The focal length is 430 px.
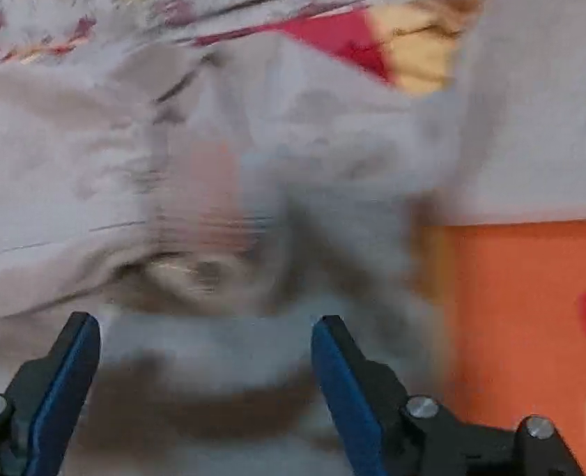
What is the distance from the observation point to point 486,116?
21.1 cm

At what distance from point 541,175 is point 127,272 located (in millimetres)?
212

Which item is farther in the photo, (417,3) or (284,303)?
(417,3)

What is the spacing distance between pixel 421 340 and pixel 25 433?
108 millimetres

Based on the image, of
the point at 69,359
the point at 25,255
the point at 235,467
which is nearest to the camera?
the point at 69,359

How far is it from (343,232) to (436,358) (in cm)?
5.1

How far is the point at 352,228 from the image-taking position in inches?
5.52

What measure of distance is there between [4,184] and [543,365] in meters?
0.25

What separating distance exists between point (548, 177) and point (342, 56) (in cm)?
16.3

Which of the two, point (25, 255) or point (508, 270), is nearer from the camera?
point (25, 255)

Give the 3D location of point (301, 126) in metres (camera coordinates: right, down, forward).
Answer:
(0.005, -0.048, 0.183)

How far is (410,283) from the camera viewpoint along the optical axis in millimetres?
130

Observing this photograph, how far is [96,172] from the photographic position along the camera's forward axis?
6.42 inches

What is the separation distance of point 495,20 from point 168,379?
29.2 centimetres

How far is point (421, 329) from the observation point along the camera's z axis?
0.13 meters

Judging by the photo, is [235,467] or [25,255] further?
[25,255]

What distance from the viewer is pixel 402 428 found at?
0.08 meters

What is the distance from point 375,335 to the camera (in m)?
0.13

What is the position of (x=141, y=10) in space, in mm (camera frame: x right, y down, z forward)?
(-111, -177, 282)

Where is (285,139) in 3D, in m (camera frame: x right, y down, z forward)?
(-0.003, -0.040, 0.173)

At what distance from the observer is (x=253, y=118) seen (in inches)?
7.58

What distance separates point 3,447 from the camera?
0.06m

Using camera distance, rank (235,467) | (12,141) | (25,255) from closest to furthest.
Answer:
(235,467) → (25,255) → (12,141)
